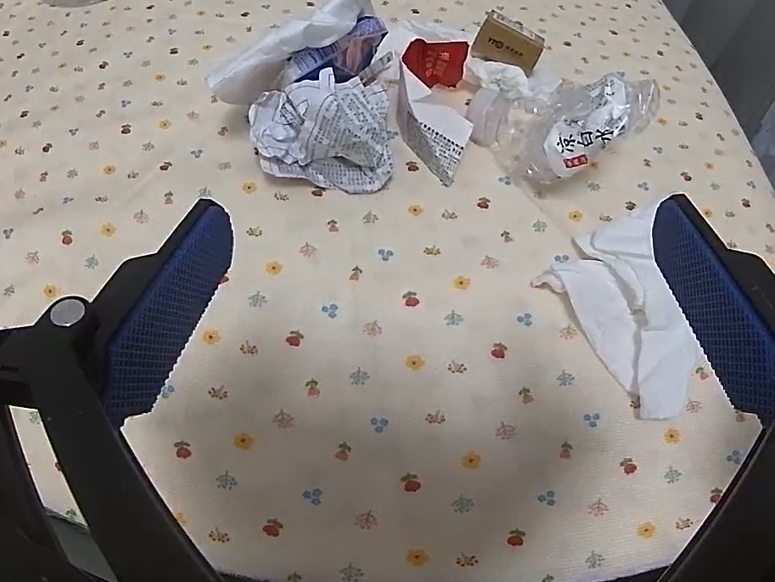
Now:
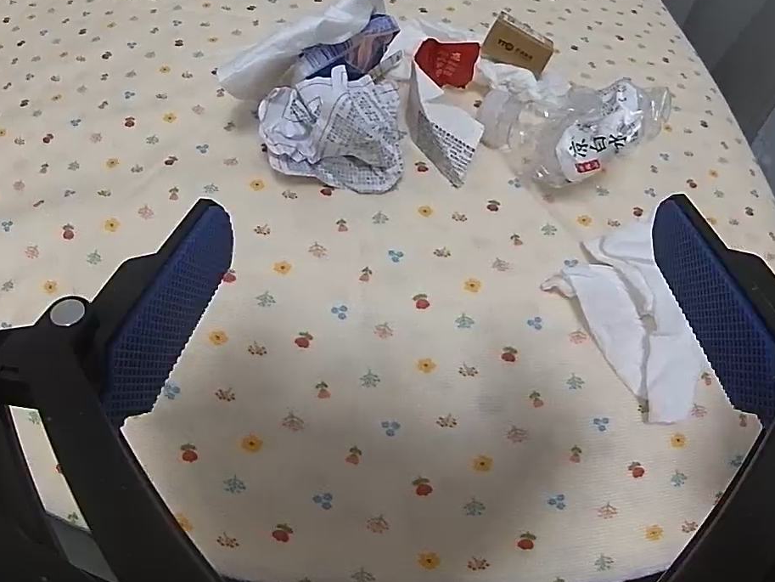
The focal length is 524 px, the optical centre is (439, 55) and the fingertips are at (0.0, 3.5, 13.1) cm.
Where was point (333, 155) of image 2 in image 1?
[323, 156]
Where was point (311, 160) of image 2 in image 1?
[302, 161]
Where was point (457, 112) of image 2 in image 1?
[447, 111]
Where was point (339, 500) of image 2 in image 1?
[328, 496]
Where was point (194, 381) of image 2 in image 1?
[188, 379]
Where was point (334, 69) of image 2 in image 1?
[321, 72]
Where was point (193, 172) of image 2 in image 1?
[187, 177]
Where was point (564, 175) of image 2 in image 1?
[553, 171]
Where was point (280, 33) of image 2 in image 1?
[267, 38]
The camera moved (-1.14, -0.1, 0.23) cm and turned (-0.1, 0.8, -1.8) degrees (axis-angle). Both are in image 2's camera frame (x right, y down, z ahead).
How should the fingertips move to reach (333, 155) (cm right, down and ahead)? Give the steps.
Match in image 1: (323, 156)
Lens distortion: small
Without the rotation = (323, 156) rotated by (0.1, -0.8, 1.8) degrees = (312, 152)
Disparity in x = 312 - 333 = -21 px
Pixels from centre = 312 - 439 = -127 px
Depth = (focal length * move right - pixels from centre * move ahead) / disparity = (524 * (-1.14) - (-127) * 0.23) / (-21) = (-597.36 - (-29.21)) / (-21) = -568.15 / (-21) = 27.1 cm
Right of the camera: about -5.6 cm
Down from the camera: about 5.3 cm
From the fingertips = (right, down, depth) - fingertips = (-5.6, 5.3, 27.1) - (0.0, 3.5, 13.1) = (-5.6, 1.8, 14.0) cm
Between the fingers? no
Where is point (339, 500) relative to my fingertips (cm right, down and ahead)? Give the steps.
Match in image 1: (328, 496)
Lens distortion: too large to triangulate
Depth: about 13.7 cm
Right of the camera: about -3.7 cm
Down from the camera: about 16.3 cm
From the fingertips = (right, down, depth) - fingertips = (-3.7, 16.3, 13.7) - (0.0, 3.5, 13.1) = (-3.7, 12.8, 0.6) cm
Between the fingers? no
